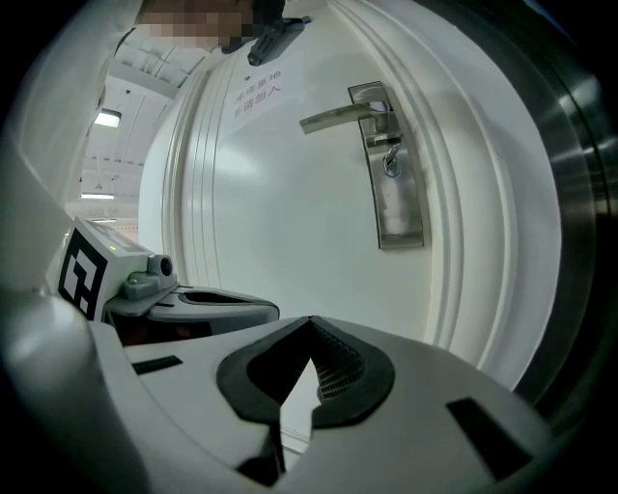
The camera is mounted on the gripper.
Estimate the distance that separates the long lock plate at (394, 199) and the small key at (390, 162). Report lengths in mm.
60
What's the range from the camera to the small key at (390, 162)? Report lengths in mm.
195
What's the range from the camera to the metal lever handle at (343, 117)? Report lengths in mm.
164
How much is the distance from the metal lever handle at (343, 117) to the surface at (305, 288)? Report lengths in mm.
298
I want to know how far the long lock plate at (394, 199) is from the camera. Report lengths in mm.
201
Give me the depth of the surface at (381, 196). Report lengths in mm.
209
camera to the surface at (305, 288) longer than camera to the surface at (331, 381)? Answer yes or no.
Yes.
